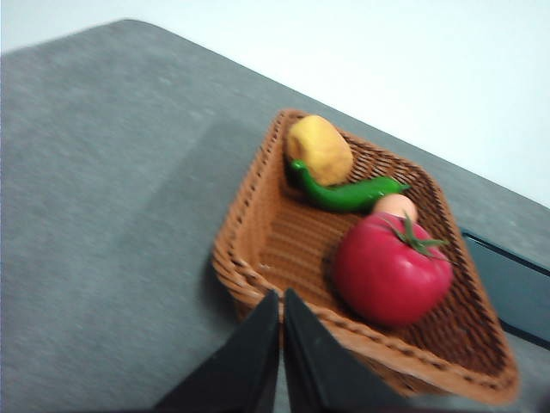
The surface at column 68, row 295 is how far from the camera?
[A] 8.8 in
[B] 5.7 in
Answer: [A] 8.8 in
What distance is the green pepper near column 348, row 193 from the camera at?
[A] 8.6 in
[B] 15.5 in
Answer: [B] 15.5 in
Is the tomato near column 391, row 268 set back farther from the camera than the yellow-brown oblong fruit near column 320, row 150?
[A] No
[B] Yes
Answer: [A] No
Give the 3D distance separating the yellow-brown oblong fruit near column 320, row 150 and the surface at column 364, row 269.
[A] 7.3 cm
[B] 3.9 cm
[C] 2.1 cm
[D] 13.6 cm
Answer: [D] 13.6 cm
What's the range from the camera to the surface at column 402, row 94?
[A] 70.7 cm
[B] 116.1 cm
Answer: [A] 70.7 cm
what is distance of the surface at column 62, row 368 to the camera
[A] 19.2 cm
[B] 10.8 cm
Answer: [A] 19.2 cm
